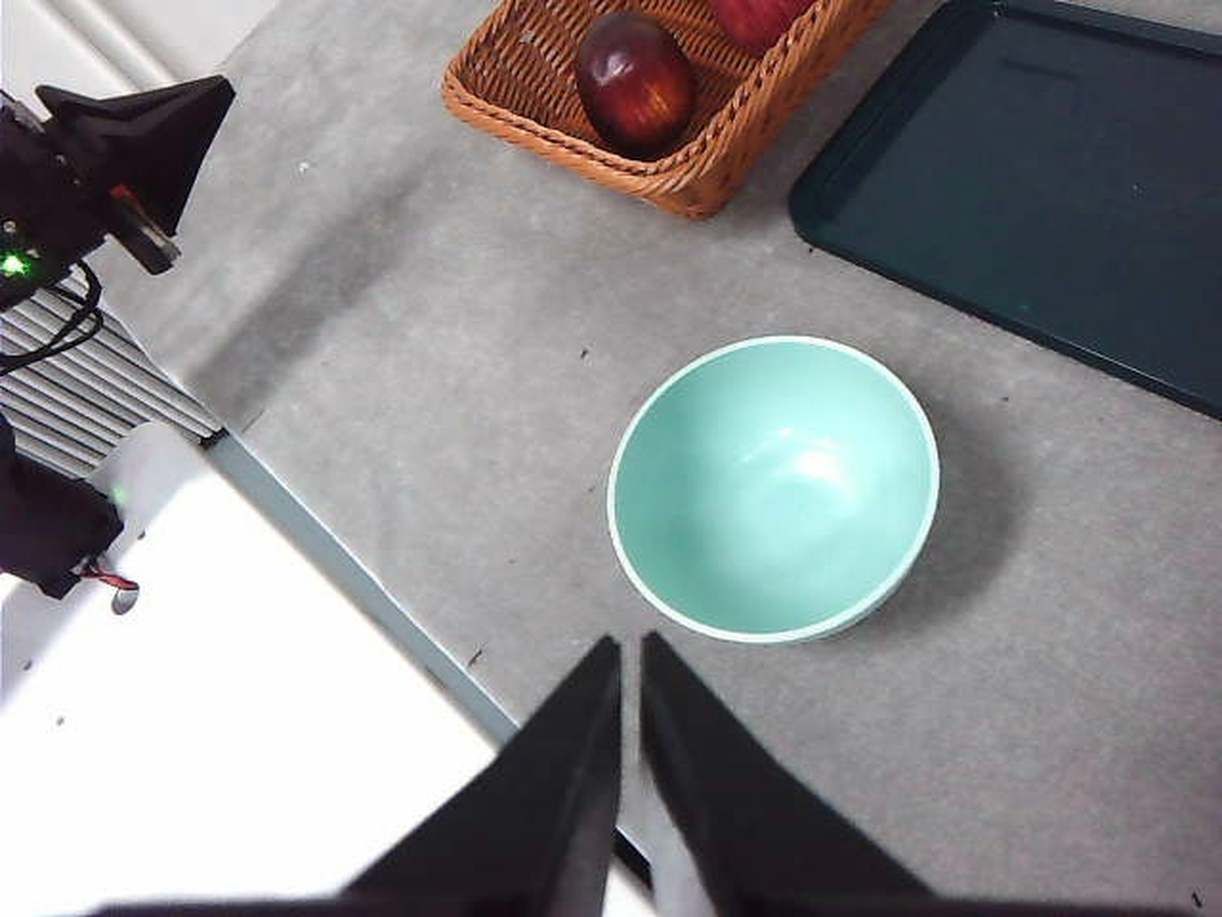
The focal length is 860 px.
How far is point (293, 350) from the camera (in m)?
0.522
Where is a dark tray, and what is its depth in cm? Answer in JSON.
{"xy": [1024, 172], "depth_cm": 38.3}
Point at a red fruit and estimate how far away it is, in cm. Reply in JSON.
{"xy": [634, 71], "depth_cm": 42.1}
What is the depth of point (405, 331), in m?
0.492
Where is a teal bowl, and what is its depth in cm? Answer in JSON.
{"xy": [774, 488], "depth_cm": 36.6}
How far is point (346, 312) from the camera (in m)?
0.519
